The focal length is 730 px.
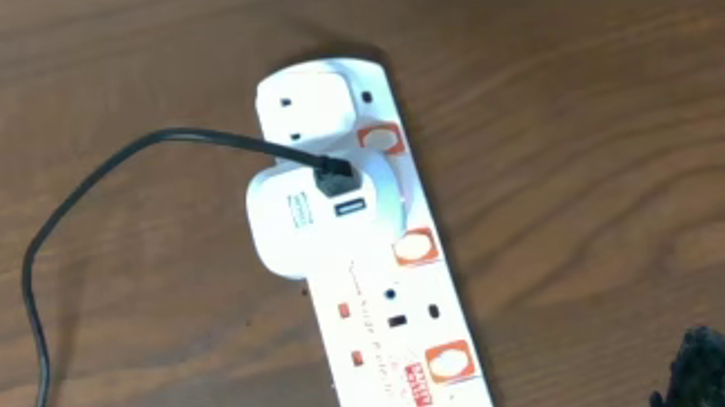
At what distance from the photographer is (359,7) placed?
40.5 cm

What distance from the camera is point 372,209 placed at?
321 millimetres

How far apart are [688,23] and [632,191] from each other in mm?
96

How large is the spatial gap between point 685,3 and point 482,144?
0.430 feet

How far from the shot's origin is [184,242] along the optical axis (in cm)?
38.4

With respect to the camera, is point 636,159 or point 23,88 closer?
point 636,159

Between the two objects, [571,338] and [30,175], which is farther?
[30,175]

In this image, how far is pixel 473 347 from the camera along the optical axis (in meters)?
0.347

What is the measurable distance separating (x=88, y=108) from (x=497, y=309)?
25.0 centimetres

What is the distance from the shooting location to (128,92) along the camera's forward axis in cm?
40.3

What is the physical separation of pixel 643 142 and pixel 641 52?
4.9 cm

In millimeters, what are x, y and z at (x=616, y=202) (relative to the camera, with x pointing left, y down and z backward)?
(-124, -1, -377)

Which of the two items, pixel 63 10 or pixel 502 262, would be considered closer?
pixel 502 262

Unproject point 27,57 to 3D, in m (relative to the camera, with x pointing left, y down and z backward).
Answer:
(0.202, -0.088, -0.412)

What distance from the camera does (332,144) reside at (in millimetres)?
357

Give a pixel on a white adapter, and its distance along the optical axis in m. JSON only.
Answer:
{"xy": [300, 222], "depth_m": 0.321}

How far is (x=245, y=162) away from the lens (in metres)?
0.391

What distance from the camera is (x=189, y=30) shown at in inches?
16.10
